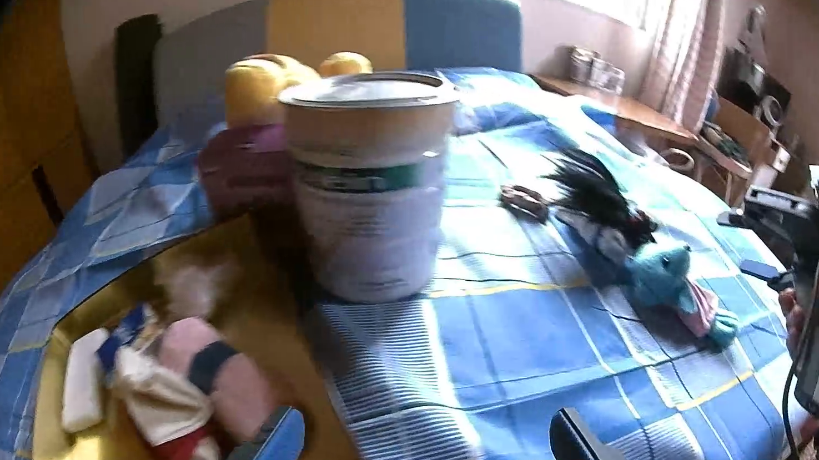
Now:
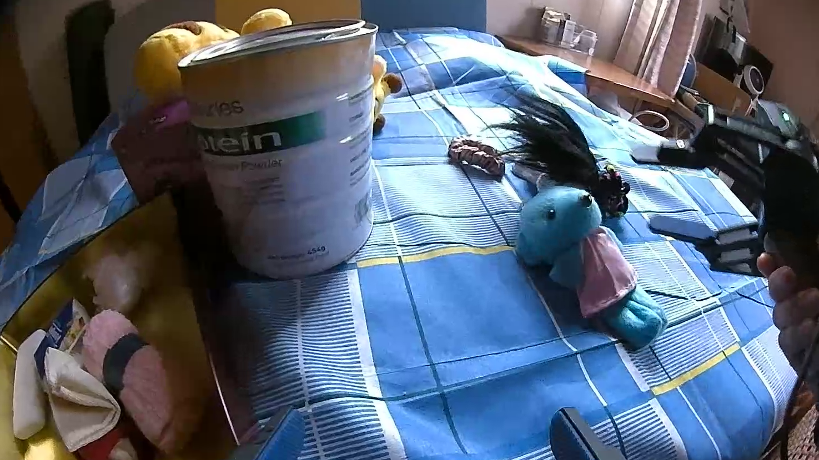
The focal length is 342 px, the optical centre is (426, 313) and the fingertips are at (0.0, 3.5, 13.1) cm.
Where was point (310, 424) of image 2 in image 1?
[394, 428]
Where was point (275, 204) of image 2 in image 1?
[367, 238]
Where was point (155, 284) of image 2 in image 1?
[234, 298]
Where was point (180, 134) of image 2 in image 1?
[267, 161]
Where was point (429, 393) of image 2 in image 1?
[497, 405]
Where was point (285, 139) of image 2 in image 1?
[385, 184]
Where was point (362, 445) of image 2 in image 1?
[442, 446]
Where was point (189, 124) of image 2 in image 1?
[286, 156]
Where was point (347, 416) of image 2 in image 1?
[428, 422]
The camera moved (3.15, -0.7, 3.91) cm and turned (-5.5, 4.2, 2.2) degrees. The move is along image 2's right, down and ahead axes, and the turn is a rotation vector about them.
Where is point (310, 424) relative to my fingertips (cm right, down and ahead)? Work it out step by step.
In image 1: (394, 428)
Lens distortion: too large to triangulate
Depth ≈ 17.0 cm
Right of the camera ≈ -6.3 cm
Down from the camera ≈ 6.0 cm
From the fingertips = (right, down, depth) - fingertips = (-6.3, 6.0, 17.0) - (0.0, 3.5, 13.1) = (-6.3, 2.5, 3.9) cm
Would the fingertips close on that exact spot? no
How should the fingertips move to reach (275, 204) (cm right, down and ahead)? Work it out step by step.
In image 1: (367, 238)
Lens distortion: too large to triangulate
Depth ≈ 18.4 cm
Right of the camera ≈ -9.1 cm
Down from the camera ≈ -6.6 cm
From the fingertips = (right, down, depth) - fingertips = (-9.1, -6.6, 18.4) - (0.0, 3.5, 13.1) = (-9.1, -10.1, 5.3) cm
Would the fingertips close on that exact spot? no
